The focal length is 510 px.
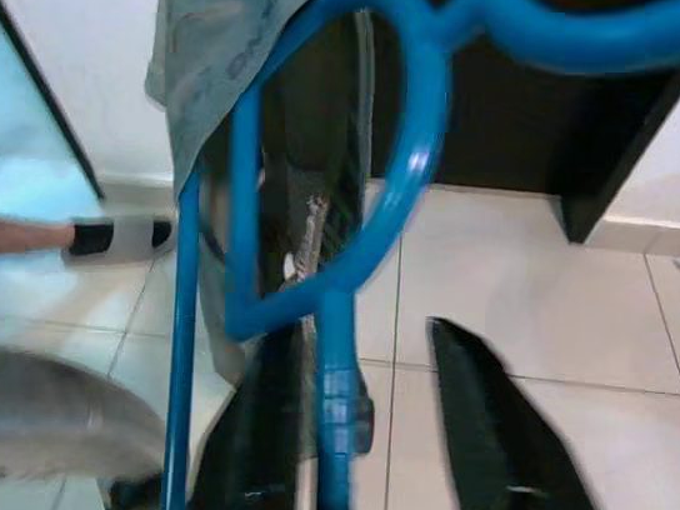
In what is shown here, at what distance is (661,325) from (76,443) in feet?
3.412

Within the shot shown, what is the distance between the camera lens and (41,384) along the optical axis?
0.376 metres

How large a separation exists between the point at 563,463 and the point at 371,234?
0.149 feet

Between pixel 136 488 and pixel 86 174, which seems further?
pixel 86 174

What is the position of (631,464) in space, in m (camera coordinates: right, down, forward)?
(0.494, 0.355, 0.862)

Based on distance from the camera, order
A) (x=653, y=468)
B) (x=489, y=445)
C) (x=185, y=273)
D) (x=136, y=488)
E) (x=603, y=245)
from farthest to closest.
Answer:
(x=603, y=245) → (x=653, y=468) → (x=136, y=488) → (x=185, y=273) → (x=489, y=445)

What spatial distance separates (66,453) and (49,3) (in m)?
0.775

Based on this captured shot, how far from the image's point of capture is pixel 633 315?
1018 millimetres

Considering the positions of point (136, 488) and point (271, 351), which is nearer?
point (271, 351)

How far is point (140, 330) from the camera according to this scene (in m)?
0.985

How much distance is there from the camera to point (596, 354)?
0.969 m

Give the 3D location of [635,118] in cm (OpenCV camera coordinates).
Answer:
(51.4, -23.9, 89.7)

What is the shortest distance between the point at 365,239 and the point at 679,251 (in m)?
1.229

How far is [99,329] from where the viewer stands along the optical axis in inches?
38.95

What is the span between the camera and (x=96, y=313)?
3.322 ft

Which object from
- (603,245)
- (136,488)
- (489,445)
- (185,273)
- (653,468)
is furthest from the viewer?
(603,245)

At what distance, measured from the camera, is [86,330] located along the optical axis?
988 millimetres

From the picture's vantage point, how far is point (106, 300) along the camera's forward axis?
40.53 inches

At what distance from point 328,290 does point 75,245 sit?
110.2cm

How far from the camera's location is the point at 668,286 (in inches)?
41.73

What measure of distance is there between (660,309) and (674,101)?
1.351ft

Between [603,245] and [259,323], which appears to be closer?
[259,323]

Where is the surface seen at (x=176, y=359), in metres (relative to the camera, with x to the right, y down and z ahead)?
(-0.049, 0.031, 0.149)
